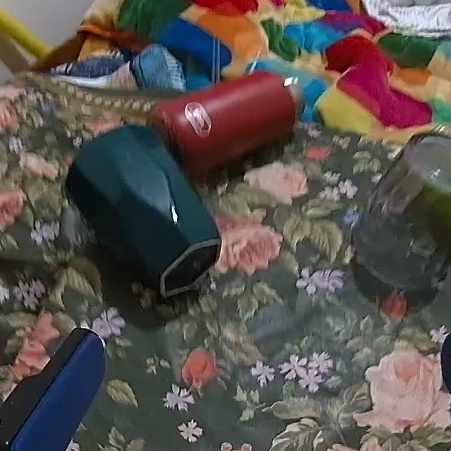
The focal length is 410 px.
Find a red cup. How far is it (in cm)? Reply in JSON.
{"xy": [227, 121], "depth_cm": 27.8}
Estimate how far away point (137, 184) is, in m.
0.206
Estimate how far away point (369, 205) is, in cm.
25.8
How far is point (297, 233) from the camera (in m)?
0.279
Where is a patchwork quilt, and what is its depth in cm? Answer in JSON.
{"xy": [306, 12], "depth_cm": 81.0}
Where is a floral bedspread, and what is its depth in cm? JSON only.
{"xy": [273, 427], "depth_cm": 18.9}
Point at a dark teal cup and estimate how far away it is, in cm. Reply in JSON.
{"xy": [141, 206], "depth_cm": 20.2}
